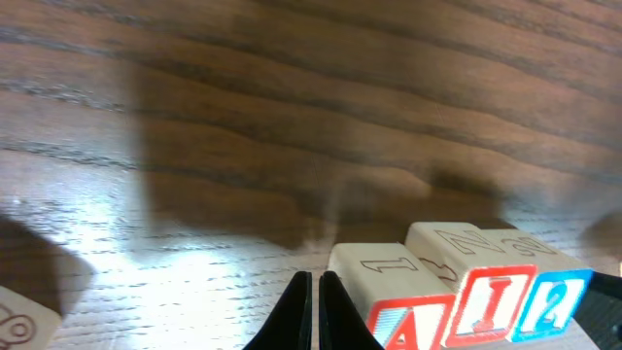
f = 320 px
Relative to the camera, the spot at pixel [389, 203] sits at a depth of 11.2 centimeters.
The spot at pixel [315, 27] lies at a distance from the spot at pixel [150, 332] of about 10.6 centimeters.
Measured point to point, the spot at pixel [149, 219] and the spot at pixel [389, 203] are 7.7 centimeters apart.
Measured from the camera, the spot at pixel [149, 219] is 8.9 centimeters away.
